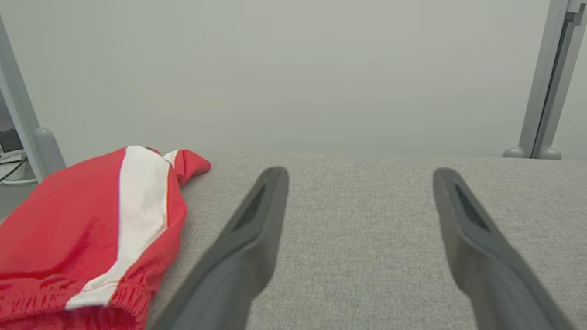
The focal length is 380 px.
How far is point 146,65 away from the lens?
75.8 centimetres

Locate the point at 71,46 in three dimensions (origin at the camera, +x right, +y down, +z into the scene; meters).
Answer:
(-0.403, -0.221, 0.776)

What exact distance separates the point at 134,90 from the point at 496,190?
692 millimetres

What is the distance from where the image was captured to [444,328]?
0.211 m

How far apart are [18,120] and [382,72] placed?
2.504 ft

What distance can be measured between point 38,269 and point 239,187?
0.164 m

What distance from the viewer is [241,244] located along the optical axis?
0.268ft

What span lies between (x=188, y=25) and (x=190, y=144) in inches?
9.06

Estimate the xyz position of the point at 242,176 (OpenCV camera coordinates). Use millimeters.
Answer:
(-50, 11, 408)

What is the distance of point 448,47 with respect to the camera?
601 mm

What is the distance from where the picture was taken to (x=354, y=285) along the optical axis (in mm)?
250

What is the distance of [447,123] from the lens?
665mm

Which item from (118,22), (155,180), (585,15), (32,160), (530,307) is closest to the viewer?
(530,307)

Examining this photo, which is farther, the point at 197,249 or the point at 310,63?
the point at 310,63

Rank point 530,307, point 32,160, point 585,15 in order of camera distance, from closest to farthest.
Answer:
point 530,307
point 585,15
point 32,160

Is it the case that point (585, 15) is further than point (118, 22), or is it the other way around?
point (118, 22)

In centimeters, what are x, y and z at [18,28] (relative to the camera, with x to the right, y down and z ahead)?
(-50.2, -25.4, 78.6)

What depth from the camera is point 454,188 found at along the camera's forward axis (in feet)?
0.293

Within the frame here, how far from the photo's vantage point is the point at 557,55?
0.573m

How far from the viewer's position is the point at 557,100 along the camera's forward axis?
1.962 feet

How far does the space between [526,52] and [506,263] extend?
0.646m

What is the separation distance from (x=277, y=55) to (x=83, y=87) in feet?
1.309

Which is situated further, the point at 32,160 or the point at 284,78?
the point at 32,160
